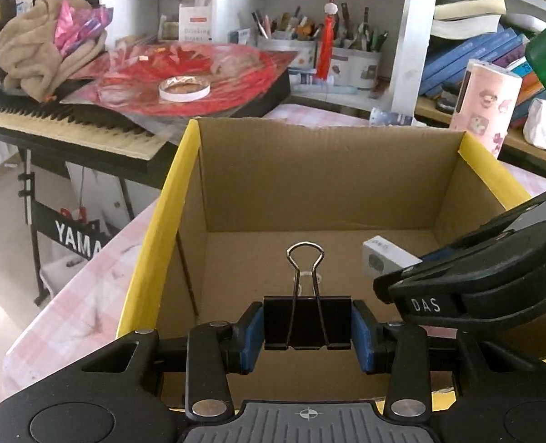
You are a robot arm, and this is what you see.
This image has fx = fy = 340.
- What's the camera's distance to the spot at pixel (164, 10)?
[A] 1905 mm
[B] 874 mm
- B
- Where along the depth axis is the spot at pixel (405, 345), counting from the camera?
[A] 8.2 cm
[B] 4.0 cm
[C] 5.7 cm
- A
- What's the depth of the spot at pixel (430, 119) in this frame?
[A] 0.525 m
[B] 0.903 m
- A
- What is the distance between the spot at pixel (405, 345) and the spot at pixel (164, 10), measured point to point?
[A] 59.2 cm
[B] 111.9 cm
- B
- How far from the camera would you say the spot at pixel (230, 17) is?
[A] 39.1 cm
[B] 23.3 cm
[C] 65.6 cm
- C
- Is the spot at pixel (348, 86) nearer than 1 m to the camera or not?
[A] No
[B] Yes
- B
